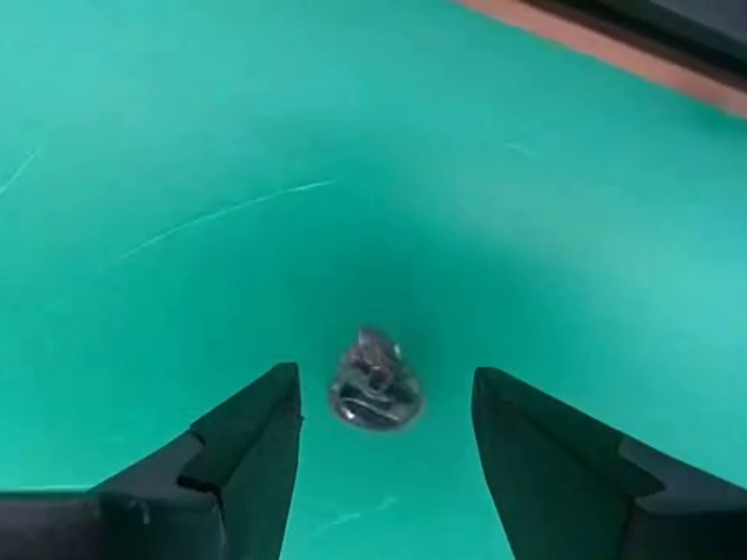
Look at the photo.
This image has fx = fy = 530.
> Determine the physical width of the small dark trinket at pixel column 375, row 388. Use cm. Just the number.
2.3
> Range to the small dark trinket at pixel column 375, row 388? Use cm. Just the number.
12.9
